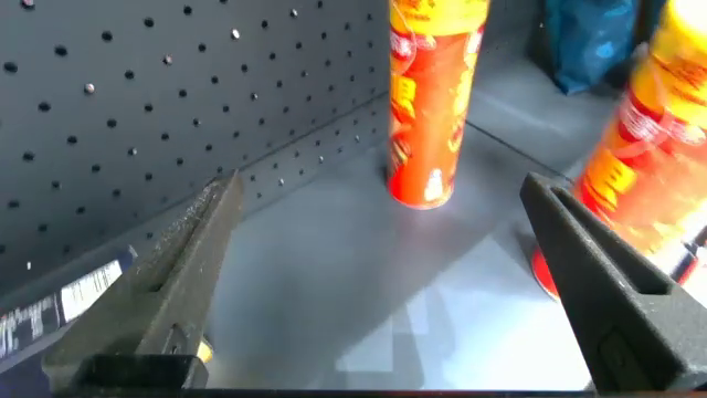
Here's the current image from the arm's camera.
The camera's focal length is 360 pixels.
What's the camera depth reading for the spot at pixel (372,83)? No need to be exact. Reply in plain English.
Close to 37 centimeters.
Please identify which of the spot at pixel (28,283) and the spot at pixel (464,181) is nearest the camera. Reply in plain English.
The spot at pixel (28,283), it seems.
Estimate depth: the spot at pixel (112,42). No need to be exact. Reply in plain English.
21 centimeters.
